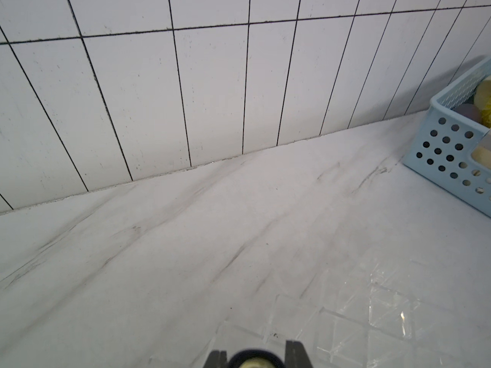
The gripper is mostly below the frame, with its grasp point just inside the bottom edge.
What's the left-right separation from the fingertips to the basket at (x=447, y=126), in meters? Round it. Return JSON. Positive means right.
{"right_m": 0.23}
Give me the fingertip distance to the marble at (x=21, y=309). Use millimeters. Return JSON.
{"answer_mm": 207}
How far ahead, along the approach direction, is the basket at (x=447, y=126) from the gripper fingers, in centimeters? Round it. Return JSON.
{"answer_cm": 23}
